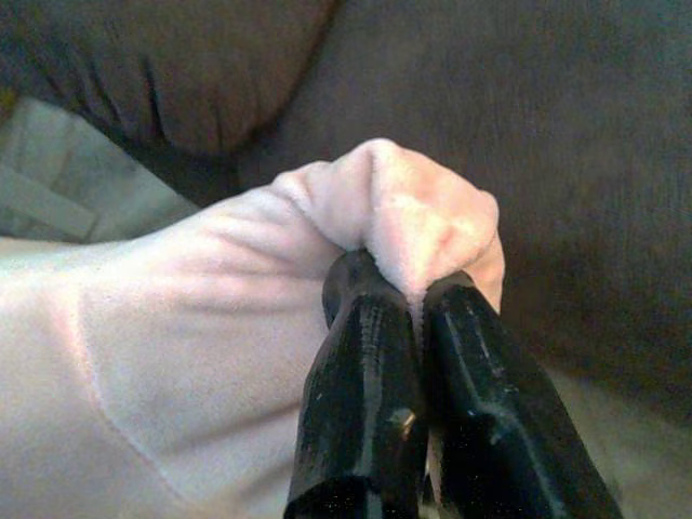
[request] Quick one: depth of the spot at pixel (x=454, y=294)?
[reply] About 0.07 m.
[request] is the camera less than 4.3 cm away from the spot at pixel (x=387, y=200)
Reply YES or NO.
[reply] NO.
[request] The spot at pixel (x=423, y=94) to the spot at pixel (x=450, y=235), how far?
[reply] About 0.21 m.
